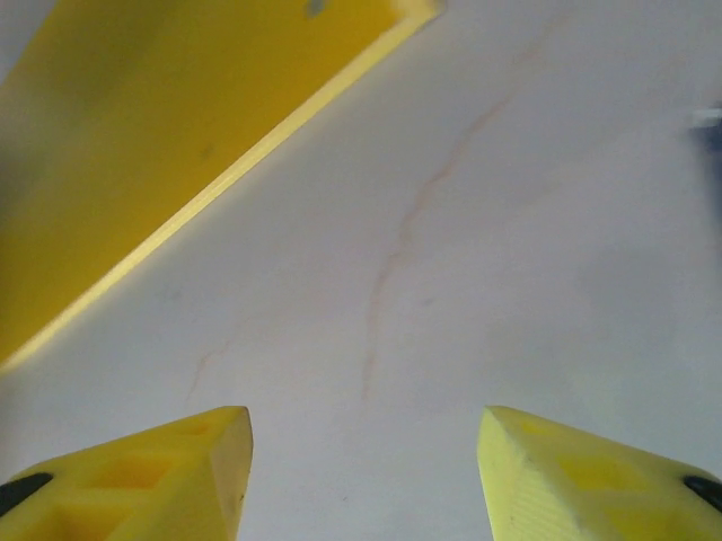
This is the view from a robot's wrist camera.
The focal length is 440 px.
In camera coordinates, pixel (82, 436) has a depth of 11.7 inches.
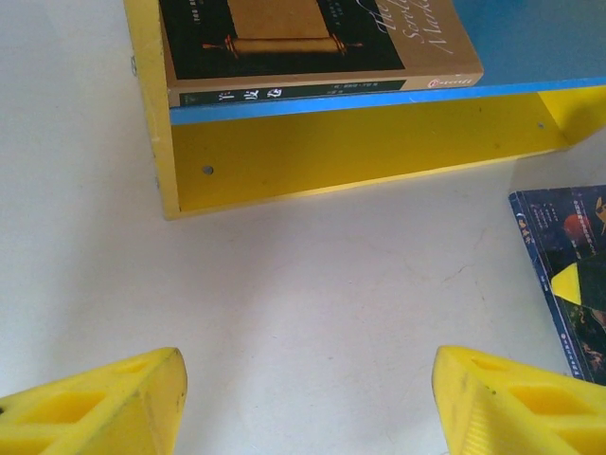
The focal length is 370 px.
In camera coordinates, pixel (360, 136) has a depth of 15.5 inches.
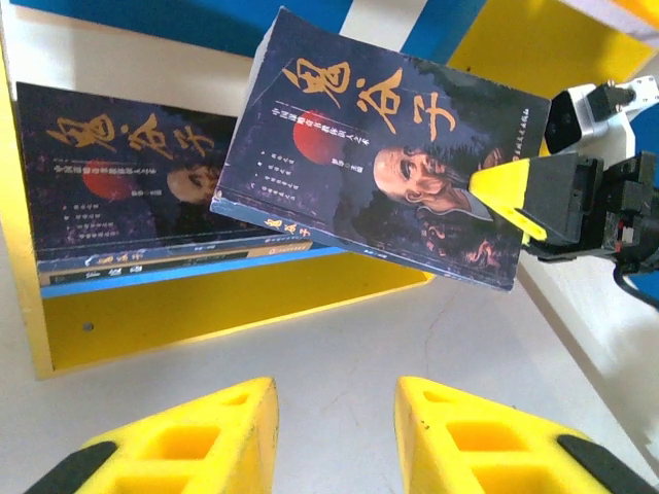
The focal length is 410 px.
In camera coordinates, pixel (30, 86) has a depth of 11.6 inches.
